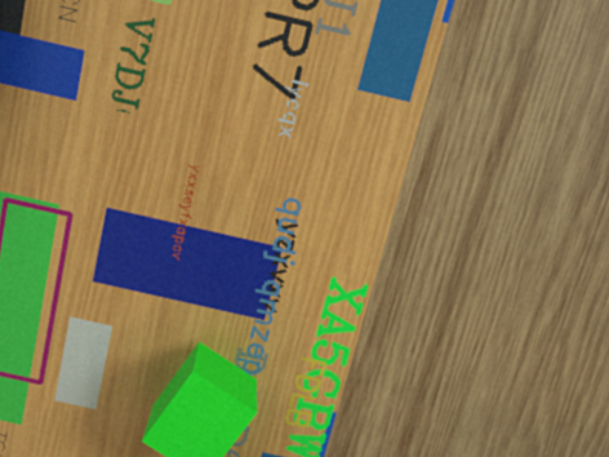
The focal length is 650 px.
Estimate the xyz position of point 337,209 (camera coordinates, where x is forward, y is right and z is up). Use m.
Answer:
(0.254, 0.012, 0.007)

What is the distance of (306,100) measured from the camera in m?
0.244

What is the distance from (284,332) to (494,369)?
0.286 ft

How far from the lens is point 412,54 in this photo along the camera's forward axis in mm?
244

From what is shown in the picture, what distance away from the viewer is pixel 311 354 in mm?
266

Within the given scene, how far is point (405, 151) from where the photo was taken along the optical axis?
25.1 cm

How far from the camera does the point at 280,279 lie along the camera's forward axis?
25.8cm

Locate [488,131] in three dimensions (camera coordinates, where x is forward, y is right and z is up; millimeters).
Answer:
(253, 68, 37)

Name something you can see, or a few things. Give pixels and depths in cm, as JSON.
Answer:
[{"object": "block", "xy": [201, 412], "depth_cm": 23.7}]

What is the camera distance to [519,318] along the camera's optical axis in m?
0.270

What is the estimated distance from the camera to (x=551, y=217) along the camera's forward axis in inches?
10.33

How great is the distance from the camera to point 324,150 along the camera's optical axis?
0.816 feet
